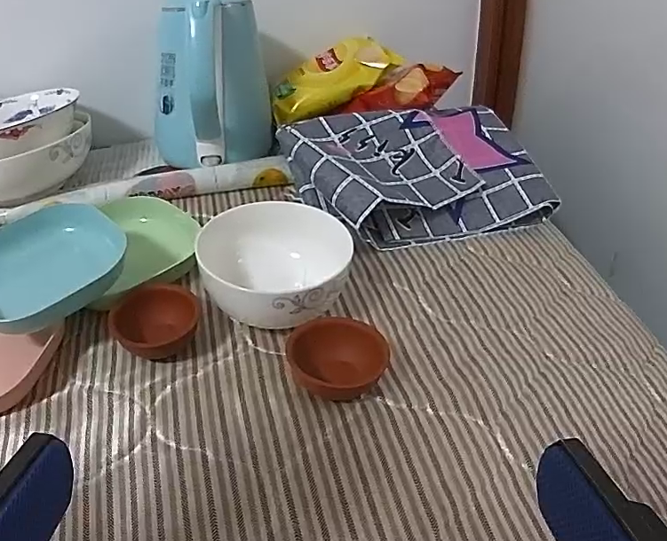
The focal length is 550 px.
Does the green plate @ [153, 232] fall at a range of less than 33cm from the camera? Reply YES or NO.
NO
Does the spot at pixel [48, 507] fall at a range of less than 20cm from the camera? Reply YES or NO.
YES
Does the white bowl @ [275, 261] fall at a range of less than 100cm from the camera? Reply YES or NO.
YES
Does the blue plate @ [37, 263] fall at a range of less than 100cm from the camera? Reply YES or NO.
YES
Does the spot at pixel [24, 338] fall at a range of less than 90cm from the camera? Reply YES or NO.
YES
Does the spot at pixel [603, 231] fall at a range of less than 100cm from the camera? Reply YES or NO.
YES
